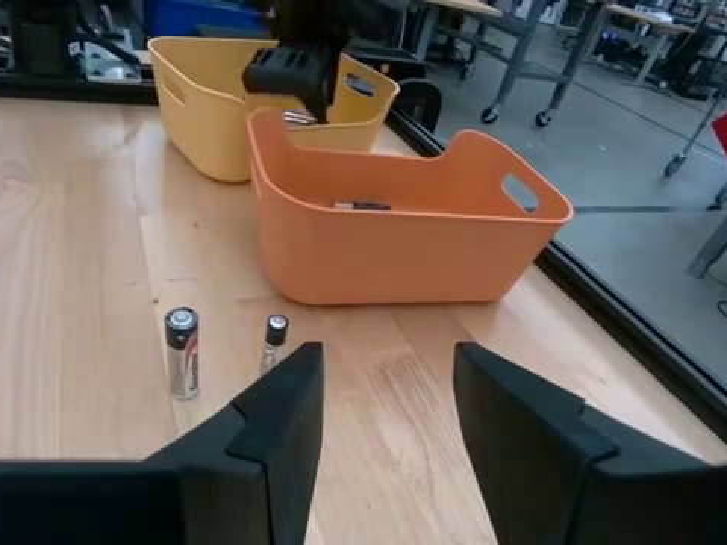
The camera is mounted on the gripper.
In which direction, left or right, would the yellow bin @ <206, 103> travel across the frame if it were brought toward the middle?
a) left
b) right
b) right
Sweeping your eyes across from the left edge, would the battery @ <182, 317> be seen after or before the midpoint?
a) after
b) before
b) before
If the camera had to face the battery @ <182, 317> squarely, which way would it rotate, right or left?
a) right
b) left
b) left
